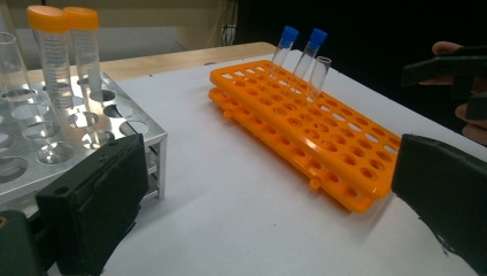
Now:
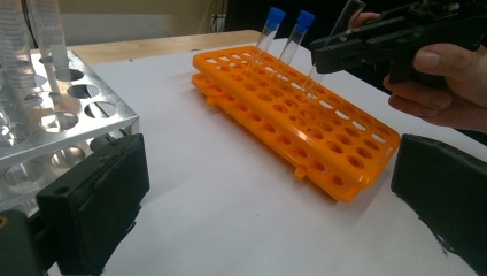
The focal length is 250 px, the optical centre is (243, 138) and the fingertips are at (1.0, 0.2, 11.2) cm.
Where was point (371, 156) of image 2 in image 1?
[384, 168]
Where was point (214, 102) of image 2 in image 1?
[230, 116]
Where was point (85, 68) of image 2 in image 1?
[116, 88]
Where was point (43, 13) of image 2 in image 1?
[82, 41]
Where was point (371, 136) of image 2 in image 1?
[384, 147]
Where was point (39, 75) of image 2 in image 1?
[76, 96]
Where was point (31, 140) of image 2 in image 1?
[74, 158]
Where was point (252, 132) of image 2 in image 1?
[267, 144]
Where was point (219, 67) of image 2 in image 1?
[235, 82]
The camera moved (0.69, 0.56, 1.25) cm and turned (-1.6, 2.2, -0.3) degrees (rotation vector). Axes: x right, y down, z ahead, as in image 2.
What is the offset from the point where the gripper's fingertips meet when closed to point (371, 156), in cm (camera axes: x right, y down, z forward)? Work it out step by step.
Same point in image 1: (384, 168)
Lens distortion: small
Without the rotation = (384, 168) rotated by (1.6, -2.2, 0.3) degrees = (371, 161)
Parallax in y = 161 − 156 = 5 px, too small to triangulate
Estimated depth ≈ 24.1 cm
Right of the camera = (x − centre x) × depth ÷ focal length = (371 − 243) × 24.1 ÷ 250 = 12.3 cm
Down from the camera = (y − centre y) × depth ÷ focal length = (156 − 138) × 24.1 ÷ 250 = 1.7 cm
Offset = (right, down, depth) − fingertips = (12.3, 1.7, 24.1) − (1.0, 0.2, 11.2) = (11.3, 1.5, 12.9) cm
Would the fingertips close on that exact spot? no
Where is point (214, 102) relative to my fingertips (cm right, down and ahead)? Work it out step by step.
Same point in image 1: (230, 116)
Lens distortion: small
Without the rotation = (230, 116) rotated by (1.6, -2.2, 0.3) degrees = (220, 109)
Parallax in y = 109 − 102 = 7 px, too small to triangulate
Estimated depth ≈ 30.1 cm
Right of the camera = (x − centre x) × depth ÷ focal length = (214 − 243) × 30.1 ÷ 250 = -3.5 cm
Down from the camera = (y − centre y) × depth ÷ focal length = (102 − 138) × 30.1 ÷ 250 = -4.3 cm
Offset = (right, down, depth) − fingertips = (-3.5, -4.3, 30.1) − (1.0, 0.2, 11.2) = (-4.5, -4.5, 18.9) cm
Would the fingertips close on that exact spot? no
